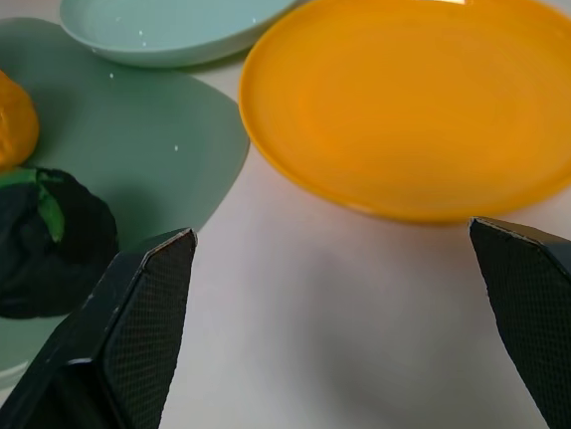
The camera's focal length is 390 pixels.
Is point x=514, y=70 or is point x=195, y=77 the farther one from the camera?
Answer:
point x=195, y=77
What's farther from the viewpoint: point x=115, y=388 or point x=294, y=370?
Answer:
Looks like point x=294, y=370.
Judge whether point x=561, y=273 lies more than 20 centimeters away from the camera.
Answer:
No.
Give me the range from the camera to point x=246, y=390. Measure in cm.
Answer:
Roughly 14.8 centimeters.
What's the camera depth reading for point x=375, y=121 (cm)?
Answer:
Its depth is about 21.3 centimeters.
Based on this photo, what's the distance between point x=294, y=370 and point x=561, y=273 (cm)?
Answer:
Just about 10.7 centimeters.
